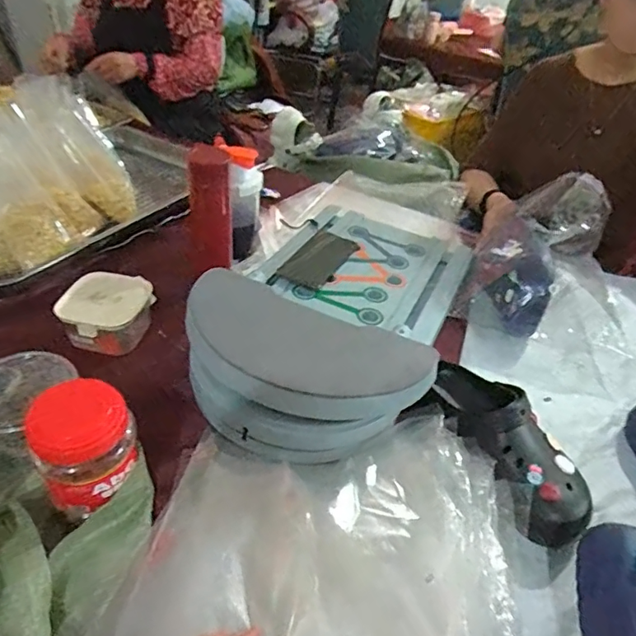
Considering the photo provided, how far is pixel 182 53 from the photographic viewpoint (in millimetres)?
1345

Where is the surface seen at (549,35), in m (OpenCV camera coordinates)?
(0.860, -1.050, 1.871)

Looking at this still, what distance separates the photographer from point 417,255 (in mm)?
855

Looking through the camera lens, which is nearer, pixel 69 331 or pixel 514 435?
pixel 514 435

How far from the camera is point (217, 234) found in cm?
84.5

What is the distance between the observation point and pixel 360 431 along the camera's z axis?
585mm

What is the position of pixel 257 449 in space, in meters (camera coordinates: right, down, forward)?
(-0.070, 0.153, 0.585)

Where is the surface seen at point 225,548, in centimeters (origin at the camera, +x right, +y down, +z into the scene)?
(-9.4, 23.4, 51.1)

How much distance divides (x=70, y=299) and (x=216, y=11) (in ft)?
3.292

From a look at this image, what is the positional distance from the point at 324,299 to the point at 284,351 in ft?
0.419

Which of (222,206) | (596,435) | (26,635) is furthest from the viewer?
(222,206)

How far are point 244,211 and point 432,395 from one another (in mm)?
427

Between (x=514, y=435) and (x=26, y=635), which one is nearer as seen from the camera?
(x=26, y=635)

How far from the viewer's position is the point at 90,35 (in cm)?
143.4

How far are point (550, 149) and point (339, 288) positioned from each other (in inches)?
27.73

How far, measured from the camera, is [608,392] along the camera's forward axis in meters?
0.735

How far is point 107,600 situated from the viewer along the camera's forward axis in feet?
1.510

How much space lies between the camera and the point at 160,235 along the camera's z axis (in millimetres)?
910

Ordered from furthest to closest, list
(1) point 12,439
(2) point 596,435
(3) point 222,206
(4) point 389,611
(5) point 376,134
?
1. (5) point 376,134
2. (3) point 222,206
3. (2) point 596,435
4. (1) point 12,439
5. (4) point 389,611

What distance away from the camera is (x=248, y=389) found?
1.834ft

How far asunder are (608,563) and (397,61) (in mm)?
2528

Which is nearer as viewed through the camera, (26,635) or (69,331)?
(26,635)

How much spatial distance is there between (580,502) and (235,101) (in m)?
2.085
